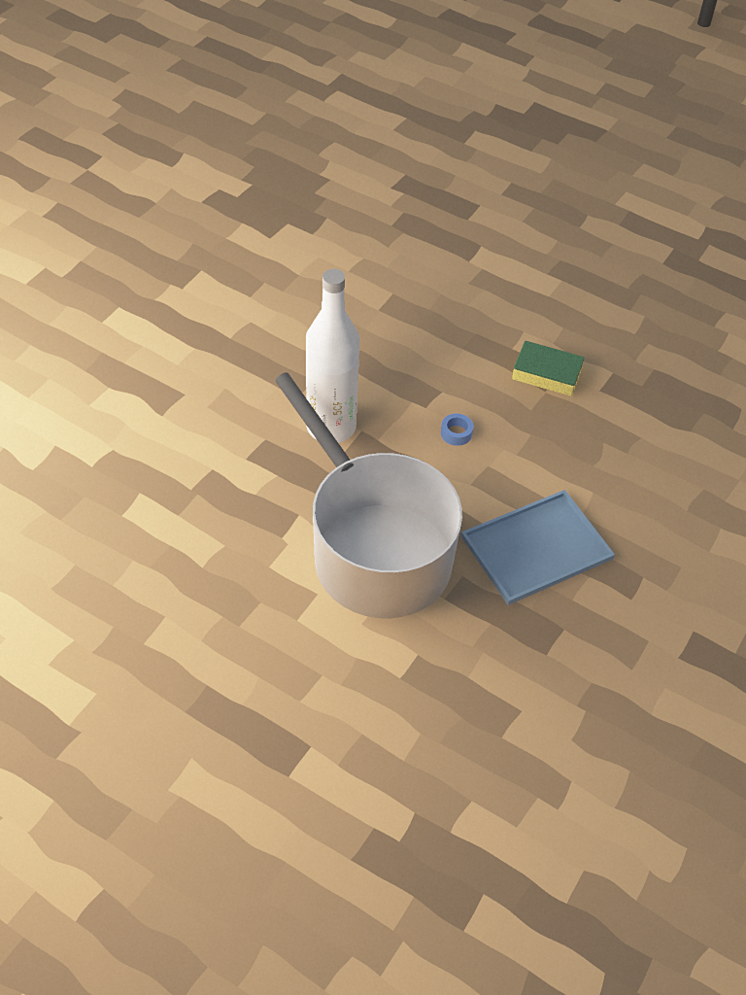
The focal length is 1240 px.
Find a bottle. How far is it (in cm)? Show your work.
Pixel: (333, 360)
Endpoints: (306, 356), (358, 356)
Size in the image = 358 - 306 = 52 px
Real size ≈ 7.4 cm
Distance from the camera = focal length · real size / size in the image = 1240 · 7.4 / 52 = 176.5 cm
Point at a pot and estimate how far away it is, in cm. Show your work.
Pixel: (380, 526)
Endpoints: (314, 500), (441, 473)
Size in the image = √((441 - 314)² + (500 - 473)²) = 130 px
Real size ≈ 17.9 cm
Distance from the camera = focal length · real size / size in the image = 1240 · 17.9 / 130 = 170.7 cm
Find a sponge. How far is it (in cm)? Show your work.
Pixel: (548, 367)
Endpoints: (517, 359), (578, 376)
Size in the image = √((578 - 517)² + (376 - 359)²) = 63 px
Real size ≈ 9.9 cm
Distance from the camera = focal length · real size / size in the image = 1240 · 9.9 / 63 = 194.9 cm
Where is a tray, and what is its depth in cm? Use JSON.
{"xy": [536, 546], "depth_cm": 176.8}
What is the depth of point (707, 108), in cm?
243.8
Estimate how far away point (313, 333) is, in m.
1.729
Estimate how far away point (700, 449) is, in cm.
189.6
